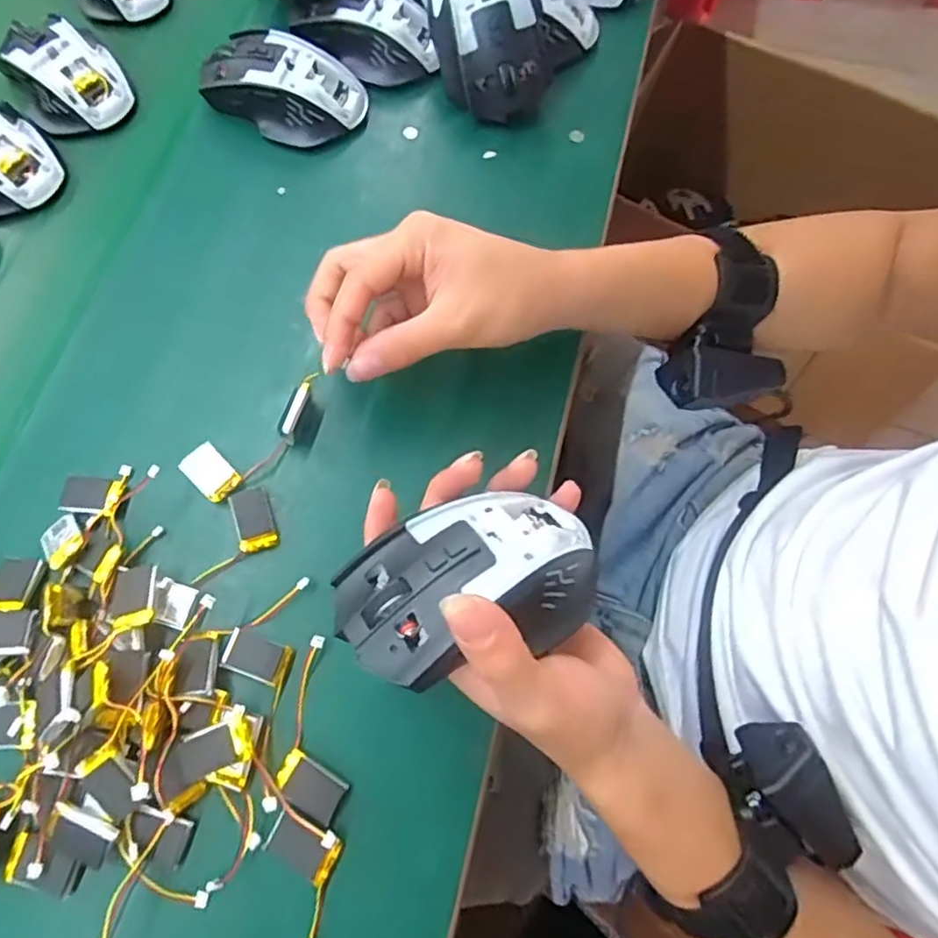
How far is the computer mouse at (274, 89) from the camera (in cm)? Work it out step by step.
Endpoints: (217, 48), (359, 129)
Real size ~ 11.3 cm
Size in the image = sqrt((359 - 217)**2 + (129 - 48)**2) = 163 px
Focal length ~ 640 px
Distance = focal length * real size / size in the image = 640 * 11.3 / 163 = 44.4 cm
